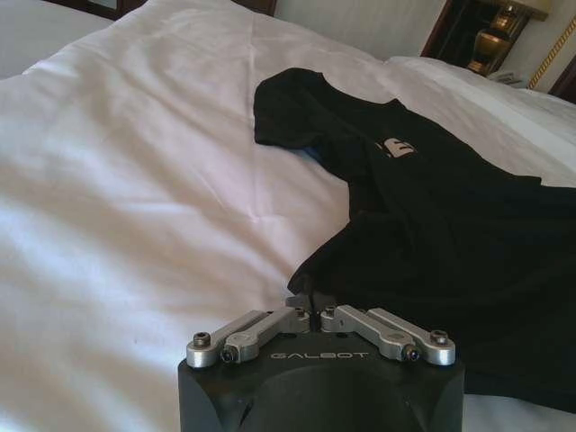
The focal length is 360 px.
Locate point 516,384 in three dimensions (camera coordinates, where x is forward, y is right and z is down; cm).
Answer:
(23.7, 15.3, 11.1)

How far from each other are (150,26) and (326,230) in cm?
70.8

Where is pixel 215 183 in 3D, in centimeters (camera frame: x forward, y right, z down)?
(33.6, -6.9, -3.5)

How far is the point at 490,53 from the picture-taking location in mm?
2232

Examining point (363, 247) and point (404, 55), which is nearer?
point (363, 247)

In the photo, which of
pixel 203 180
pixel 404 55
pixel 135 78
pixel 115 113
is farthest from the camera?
pixel 404 55

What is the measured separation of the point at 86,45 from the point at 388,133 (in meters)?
0.496

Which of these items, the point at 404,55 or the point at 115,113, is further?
the point at 404,55

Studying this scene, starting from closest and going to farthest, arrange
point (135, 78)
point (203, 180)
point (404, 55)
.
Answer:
point (203, 180), point (135, 78), point (404, 55)

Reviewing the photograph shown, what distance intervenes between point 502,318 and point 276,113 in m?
0.360

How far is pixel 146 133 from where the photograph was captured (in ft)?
1.215

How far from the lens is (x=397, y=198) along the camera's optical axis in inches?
14.57

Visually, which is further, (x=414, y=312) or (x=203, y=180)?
(x=203, y=180)

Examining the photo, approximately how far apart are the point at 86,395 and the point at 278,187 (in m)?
0.237

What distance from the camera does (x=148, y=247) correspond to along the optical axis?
9.95 inches

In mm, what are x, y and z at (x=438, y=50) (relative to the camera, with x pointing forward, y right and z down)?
(3293, 1405, -1584)

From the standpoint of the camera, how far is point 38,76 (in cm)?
39.7

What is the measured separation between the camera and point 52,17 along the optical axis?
1161 millimetres

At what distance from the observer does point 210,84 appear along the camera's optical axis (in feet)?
1.783

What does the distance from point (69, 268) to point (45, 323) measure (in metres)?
0.042

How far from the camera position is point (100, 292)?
21.3 centimetres

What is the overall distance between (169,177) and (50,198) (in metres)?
0.095

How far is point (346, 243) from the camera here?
0.287 meters
